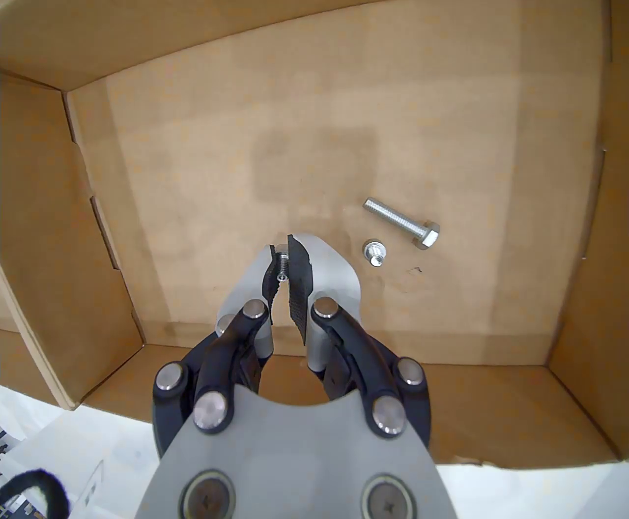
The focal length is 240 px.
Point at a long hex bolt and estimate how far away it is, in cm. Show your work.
Pixel: (402, 223)
Opposite edges: (373, 213), (436, 239)
Span in pixels = √((436 - 373)² + (239 - 213)²) = 68 px
Physical span ≈ 3.5 cm
Distance from the camera = focal length × physical span / span in pixels = 240 × 3.5 / 68 = 12.4 cm
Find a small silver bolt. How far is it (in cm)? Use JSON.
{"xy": [282, 266], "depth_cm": 12.3}
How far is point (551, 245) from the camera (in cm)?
11.5
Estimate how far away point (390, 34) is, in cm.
10.2
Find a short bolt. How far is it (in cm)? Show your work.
Pixel: (373, 253)
Opposite edges: (365, 243), (383, 261)
Span in pixels = √((383 - 365)² + (261 - 243)²) = 25 px
Physical span ≈ 1.4 cm
Distance from the camera = focal length × physical span / span in pixels = 240 × 1.4 / 25 = 13.4 cm
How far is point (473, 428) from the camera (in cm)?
11.1
